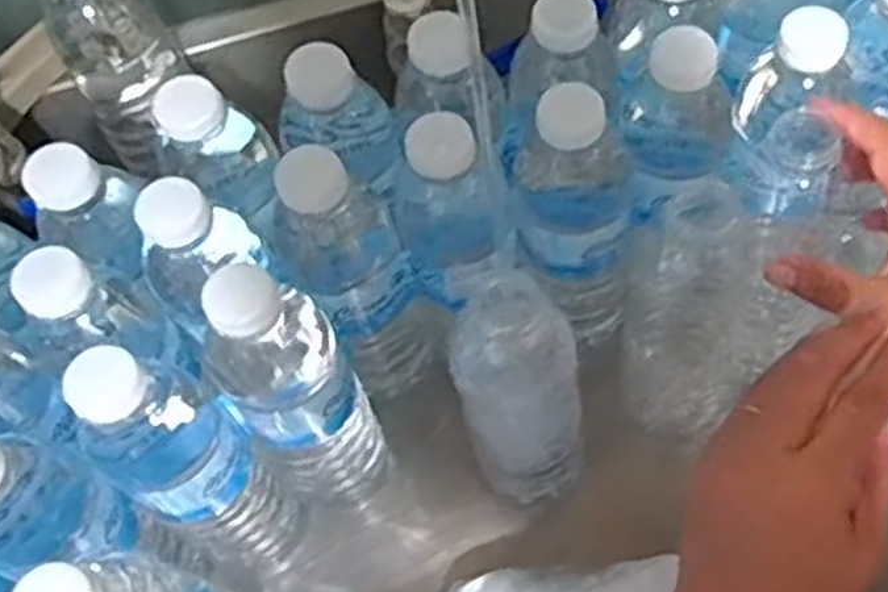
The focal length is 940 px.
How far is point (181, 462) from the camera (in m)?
0.45
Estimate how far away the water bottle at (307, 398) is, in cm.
49.5
